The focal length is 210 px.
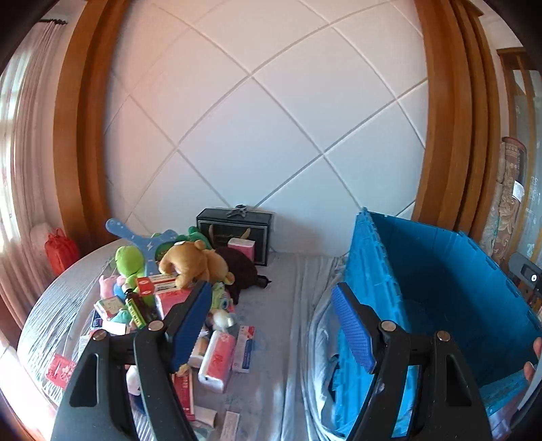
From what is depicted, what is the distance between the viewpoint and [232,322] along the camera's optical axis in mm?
404

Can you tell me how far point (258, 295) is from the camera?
615 mm

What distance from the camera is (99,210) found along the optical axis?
75.7cm

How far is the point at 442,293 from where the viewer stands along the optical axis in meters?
0.470

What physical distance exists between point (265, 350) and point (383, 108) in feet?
2.907

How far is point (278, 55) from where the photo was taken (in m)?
0.576

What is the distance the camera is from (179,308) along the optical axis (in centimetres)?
8.6

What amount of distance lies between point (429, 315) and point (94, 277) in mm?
1196

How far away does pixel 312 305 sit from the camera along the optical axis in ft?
1.912

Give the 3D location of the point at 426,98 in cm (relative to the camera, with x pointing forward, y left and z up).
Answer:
(54.1, -63.2, 51.9)

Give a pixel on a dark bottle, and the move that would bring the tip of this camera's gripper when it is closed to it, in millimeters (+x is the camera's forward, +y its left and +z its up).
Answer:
[137,305], offset (245, 296, -140)

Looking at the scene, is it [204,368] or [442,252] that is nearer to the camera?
[204,368]

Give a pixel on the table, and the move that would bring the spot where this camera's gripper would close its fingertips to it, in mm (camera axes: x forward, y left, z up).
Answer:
[281,339], offset (338, -29, -244)

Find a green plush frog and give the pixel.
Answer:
[130, 258]

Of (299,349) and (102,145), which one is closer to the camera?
(299,349)

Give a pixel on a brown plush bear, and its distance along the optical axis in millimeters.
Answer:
(193, 261), 413 millimeters

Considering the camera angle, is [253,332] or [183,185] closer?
[253,332]

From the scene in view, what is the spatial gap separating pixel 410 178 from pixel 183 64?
3.335 ft

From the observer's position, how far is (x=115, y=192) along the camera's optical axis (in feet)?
2.680

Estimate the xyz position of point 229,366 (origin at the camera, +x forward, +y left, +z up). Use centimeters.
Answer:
(32.6, 7.7, -26.1)

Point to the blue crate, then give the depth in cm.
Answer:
(440, 271), 48.7 cm

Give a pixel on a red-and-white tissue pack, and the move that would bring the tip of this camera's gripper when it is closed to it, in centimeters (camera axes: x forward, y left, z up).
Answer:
(217, 360), offset (19.0, 9.7, -20.9)

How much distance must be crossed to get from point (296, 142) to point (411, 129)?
47.2 cm
